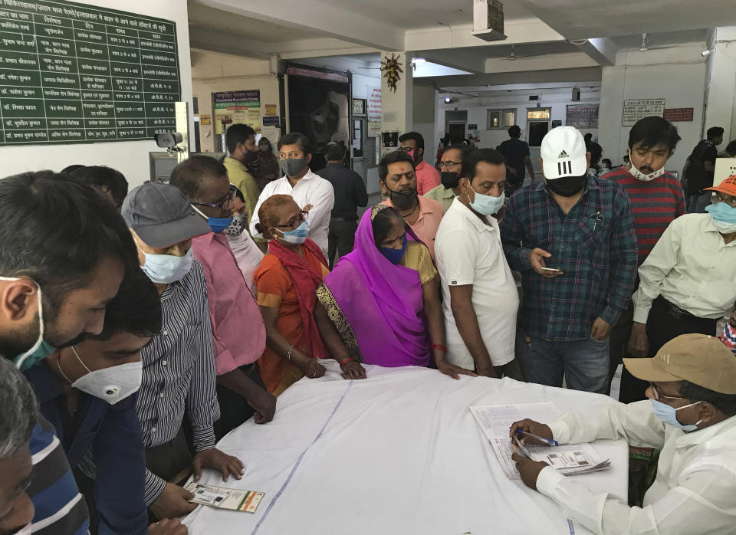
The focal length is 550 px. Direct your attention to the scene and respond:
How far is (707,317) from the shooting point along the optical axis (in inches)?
98.8

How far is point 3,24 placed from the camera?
10.2 ft

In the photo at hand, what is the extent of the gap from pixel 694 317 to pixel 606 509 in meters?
1.50

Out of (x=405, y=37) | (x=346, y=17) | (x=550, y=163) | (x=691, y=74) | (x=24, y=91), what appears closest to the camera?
(x=550, y=163)

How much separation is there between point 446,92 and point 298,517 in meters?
15.8

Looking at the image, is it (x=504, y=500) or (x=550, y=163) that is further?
(x=550, y=163)

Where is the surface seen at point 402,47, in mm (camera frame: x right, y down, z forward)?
(529, -3416, 8461)

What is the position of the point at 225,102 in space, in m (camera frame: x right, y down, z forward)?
(-2.50, -2.90, 9.59)

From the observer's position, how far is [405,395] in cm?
213

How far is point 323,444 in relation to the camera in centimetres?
179

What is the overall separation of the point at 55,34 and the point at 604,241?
340cm

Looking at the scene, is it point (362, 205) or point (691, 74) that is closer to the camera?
point (362, 205)

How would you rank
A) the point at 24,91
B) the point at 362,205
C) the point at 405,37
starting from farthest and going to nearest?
the point at 405,37, the point at 362,205, the point at 24,91

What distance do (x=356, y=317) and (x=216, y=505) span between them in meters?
1.15

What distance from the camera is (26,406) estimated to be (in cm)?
67

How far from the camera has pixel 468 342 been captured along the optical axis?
2402 millimetres

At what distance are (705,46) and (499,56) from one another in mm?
3975

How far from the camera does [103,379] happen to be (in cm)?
116

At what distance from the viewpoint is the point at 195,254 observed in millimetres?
1938

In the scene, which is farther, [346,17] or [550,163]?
[346,17]

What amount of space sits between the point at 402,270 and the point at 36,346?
1804 mm

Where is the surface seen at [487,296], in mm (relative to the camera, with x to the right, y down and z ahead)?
(531, 127, 2416)

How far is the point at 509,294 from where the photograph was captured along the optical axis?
2434 millimetres
